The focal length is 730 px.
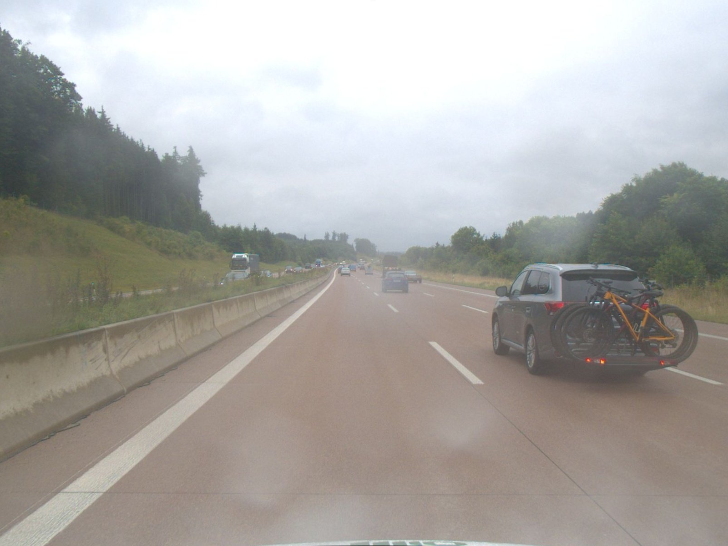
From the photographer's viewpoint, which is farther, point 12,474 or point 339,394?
point 339,394

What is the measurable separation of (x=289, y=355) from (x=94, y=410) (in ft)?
18.7

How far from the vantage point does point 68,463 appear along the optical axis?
5.83 m

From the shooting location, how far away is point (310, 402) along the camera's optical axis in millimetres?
8639

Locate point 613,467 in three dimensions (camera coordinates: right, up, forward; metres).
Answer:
(1.98, -1.47, 5.83)

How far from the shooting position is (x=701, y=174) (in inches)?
2897

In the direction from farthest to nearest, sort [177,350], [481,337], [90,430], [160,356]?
[481,337]
[177,350]
[160,356]
[90,430]

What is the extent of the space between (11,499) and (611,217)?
7184 cm

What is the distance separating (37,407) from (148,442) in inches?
44.7

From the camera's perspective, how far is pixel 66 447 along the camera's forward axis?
635 centimetres

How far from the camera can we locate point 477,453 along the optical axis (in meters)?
6.32

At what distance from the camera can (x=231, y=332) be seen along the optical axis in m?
16.9

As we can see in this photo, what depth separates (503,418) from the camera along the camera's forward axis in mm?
7721

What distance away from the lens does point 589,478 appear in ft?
18.1

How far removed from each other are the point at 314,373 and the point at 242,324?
26.6 ft

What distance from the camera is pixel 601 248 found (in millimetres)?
70797

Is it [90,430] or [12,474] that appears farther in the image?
[90,430]

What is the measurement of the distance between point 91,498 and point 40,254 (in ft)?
258

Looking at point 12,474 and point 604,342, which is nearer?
point 12,474

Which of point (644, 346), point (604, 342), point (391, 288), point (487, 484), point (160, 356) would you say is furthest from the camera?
point (391, 288)

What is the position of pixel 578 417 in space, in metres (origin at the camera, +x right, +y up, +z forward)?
(2.29, -1.47, 7.85)

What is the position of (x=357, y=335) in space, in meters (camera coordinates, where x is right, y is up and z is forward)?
(-0.15, -1.42, 17.45)

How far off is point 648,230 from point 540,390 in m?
63.3
